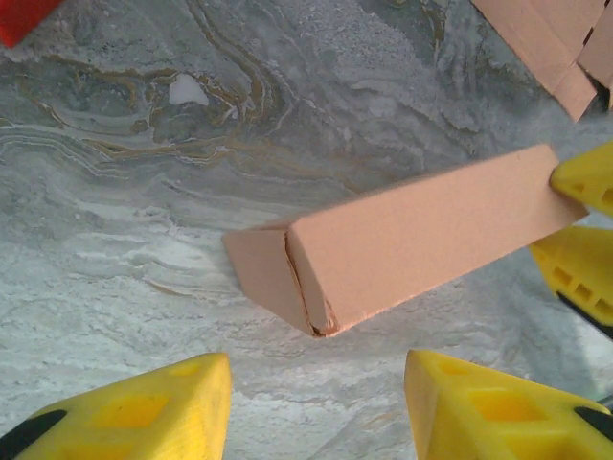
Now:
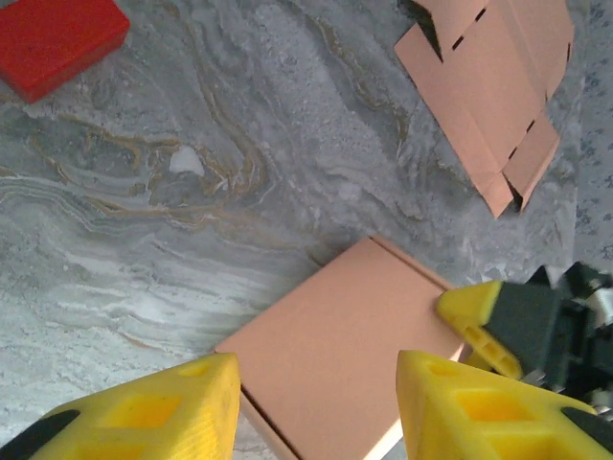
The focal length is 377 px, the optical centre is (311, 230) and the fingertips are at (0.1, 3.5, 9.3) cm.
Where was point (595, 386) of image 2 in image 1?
out of view
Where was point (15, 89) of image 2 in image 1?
out of view
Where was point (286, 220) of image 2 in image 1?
[311, 145]
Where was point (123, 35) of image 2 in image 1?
out of view
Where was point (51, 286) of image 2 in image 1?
[66, 236]
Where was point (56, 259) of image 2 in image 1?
[66, 207]
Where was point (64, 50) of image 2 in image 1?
out of view
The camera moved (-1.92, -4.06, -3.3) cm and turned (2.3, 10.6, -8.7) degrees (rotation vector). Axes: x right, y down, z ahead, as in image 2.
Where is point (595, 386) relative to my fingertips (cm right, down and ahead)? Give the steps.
In image 1: out of view, so can't triangulate
Estimated depth ≈ 20.0 cm
Right of the camera ≈ 15.3 cm
Down from the camera ≈ 8.4 cm
Offset = (right, down, depth) - fingertips = (15.3, 8.4, 20.0) - (0.1, 3.5, 9.3) = (15.2, 4.9, 10.7) cm
Is that point where the fingertips would close? no
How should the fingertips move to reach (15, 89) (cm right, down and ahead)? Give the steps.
In image 1: out of view, so can't triangulate
Estimated depth ≈ 17.6 cm
Right of the camera ≈ -14.0 cm
Down from the camera ≈ -6.7 cm
Offset = (right, down, depth) - fingertips = (-14.0, -6.7, 17.6) - (0.1, 3.5, 9.3) = (-14.1, -10.2, 8.3) cm
Is that point where the fingertips would close? no
